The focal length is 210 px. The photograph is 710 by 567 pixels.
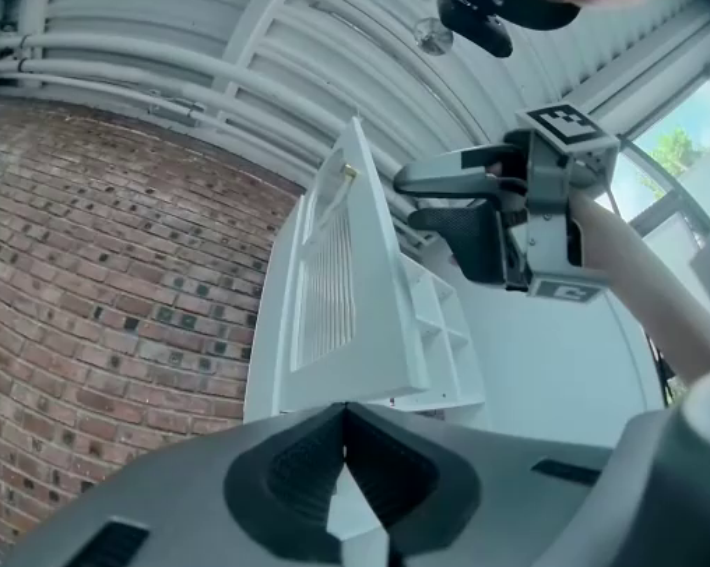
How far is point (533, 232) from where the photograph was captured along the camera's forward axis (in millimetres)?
116

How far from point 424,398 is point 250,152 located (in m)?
1.59

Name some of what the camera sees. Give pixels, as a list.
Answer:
- door [337,291]

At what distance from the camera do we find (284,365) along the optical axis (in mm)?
342

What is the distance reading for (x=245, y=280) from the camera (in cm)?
71.7

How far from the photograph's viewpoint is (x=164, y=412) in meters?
0.36

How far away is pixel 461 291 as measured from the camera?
4.656ft

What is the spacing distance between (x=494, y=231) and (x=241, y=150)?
4.649ft

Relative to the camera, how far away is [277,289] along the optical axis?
51.3cm

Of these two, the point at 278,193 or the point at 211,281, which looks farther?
the point at 278,193

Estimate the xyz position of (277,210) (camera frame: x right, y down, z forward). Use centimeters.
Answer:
(-39.7, -38.6, 102.4)

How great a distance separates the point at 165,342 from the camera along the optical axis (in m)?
0.45

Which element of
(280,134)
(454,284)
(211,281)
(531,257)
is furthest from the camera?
(454,284)

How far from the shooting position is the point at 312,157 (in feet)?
3.76

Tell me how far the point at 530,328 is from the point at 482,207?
123.1 cm

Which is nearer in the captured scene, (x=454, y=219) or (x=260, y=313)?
(x=454, y=219)

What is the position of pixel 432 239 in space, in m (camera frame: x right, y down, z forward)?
(0.637, -0.365, 1.680)

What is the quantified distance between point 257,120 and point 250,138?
0.377ft
